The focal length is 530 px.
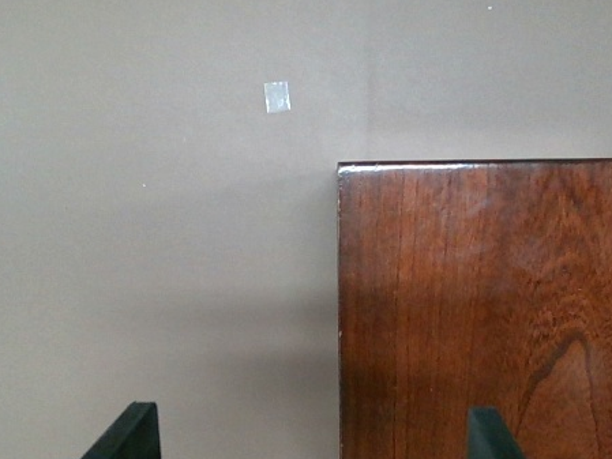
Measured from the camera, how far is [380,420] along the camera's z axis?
1.144 feet

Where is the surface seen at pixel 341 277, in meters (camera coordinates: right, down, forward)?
(0.023, 0.031, 0.343)

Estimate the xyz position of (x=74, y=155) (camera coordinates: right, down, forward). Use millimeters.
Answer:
(-241, -76, 555)

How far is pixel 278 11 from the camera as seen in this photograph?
0.534 metres

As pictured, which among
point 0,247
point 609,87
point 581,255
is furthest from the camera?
point 0,247

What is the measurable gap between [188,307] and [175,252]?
0.197ft

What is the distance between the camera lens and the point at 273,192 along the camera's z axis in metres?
0.549

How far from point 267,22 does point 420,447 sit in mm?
417

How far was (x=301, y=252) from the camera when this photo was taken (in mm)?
553

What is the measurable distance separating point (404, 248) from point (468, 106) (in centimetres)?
25.9

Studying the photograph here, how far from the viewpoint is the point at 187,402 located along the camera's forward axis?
0.571m

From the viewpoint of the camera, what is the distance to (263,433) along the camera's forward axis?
57.1 centimetres

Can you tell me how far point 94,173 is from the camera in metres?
0.555

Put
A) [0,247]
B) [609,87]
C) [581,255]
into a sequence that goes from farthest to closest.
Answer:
[0,247] → [609,87] → [581,255]

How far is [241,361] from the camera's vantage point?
565 mm

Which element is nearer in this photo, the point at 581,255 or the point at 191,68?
the point at 581,255

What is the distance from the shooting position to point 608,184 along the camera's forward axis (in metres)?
0.332

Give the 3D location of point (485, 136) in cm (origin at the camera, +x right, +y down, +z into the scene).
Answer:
(18.3, -9.4, 53.6)

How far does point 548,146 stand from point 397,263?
0.291 metres

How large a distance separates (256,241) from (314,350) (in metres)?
0.131

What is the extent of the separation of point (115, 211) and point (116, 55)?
15.9 cm

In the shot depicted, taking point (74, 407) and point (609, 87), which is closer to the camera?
point (609, 87)
